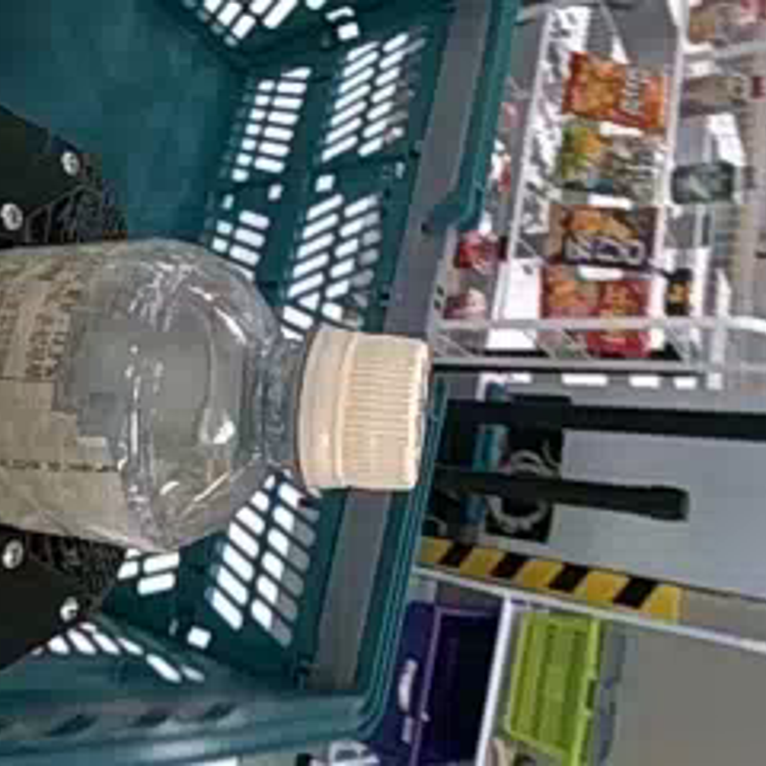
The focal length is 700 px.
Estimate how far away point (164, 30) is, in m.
0.502
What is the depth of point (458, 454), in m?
2.296
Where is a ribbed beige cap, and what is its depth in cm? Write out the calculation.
Location: (368, 371)
Edges: (356, 487), (369, 337)
Span in the image = √((369 - 356)² + (487 - 337)²) = 151 px
Physical span ≈ 3.1 cm
Distance = focal length · physical span / span in the image = 700 · 3.1 / 151 = 14.4 cm
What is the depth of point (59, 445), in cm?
12.9
